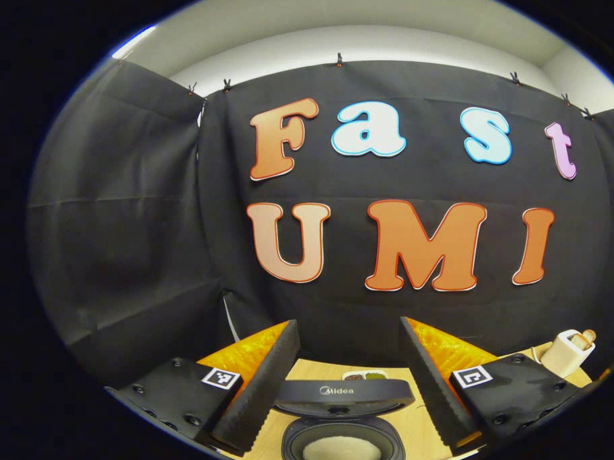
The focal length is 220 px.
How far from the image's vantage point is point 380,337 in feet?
2.14

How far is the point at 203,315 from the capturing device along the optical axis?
75.1 cm

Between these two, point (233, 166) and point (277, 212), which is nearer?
point (277, 212)

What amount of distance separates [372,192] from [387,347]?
63.5cm

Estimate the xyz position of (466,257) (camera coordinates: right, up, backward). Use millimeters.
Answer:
(480, -97, -517)

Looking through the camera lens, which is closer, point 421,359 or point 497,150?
point 421,359

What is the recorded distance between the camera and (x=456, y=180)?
0.51 meters

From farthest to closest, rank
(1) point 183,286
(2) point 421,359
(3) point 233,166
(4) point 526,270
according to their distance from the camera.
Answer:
(3) point 233,166, (1) point 183,286, (4) point 526,270, (2) point 421,359

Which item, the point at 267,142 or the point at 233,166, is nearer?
the point at 267,142

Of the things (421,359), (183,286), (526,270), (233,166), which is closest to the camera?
(421,359)

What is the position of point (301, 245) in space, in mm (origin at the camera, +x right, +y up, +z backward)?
(-20, -58, -722)

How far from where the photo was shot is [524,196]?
0.42 m

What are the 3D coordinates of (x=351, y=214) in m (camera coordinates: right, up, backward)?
(0.133, 0.053, -0.643)

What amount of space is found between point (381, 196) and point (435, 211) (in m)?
0.17

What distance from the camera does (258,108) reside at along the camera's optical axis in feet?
2.44

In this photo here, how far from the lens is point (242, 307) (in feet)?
2.98

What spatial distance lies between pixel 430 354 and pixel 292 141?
75.9 cm

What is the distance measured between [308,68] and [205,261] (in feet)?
3.33

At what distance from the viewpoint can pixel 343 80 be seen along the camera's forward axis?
62.5 centimetres

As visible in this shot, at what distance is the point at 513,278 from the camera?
0.45m

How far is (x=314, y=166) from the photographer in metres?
0.68

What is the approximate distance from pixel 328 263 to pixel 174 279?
0.57 meters

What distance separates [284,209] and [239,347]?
2.119ft
